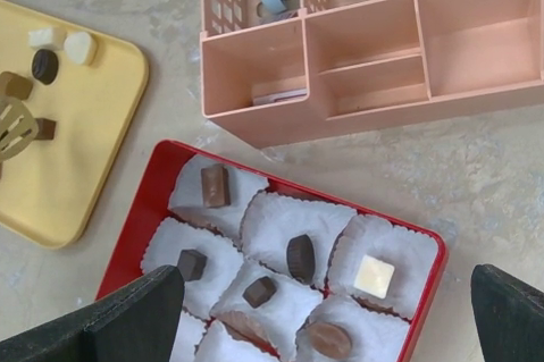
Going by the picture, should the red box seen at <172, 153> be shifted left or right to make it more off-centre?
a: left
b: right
a
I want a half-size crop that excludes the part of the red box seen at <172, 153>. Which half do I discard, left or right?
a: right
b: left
b
